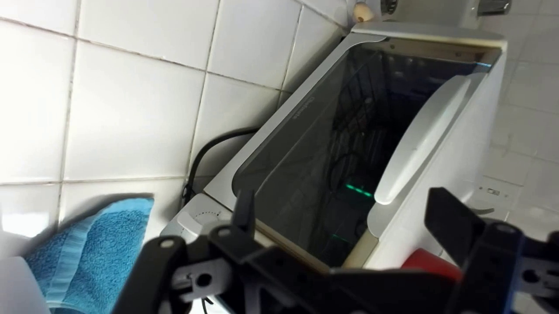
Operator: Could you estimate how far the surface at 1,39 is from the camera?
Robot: 203 mm, roughly.
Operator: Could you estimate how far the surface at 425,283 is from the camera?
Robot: 91 mm, roughly.
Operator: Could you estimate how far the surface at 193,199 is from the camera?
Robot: 318 mm, roughly.
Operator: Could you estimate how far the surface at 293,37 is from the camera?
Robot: 377 mm, roughly.
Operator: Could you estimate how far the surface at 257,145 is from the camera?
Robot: 352 mm, roughly.
